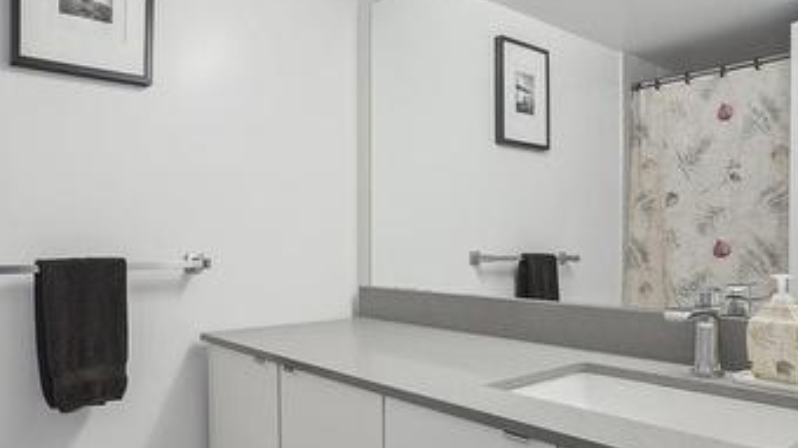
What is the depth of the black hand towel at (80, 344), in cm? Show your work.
Opposite edges: (80, 257), (82, 408)
Real span ~ 34.2 cm
Apparent span = sqrt((82 - 80)**2 + (408 - 257)**2) = 151 px
Focal length ~ 620 px
Distance = focal length * real span / apparent span = 620 * 34.2 / 151 = 140.4 cm
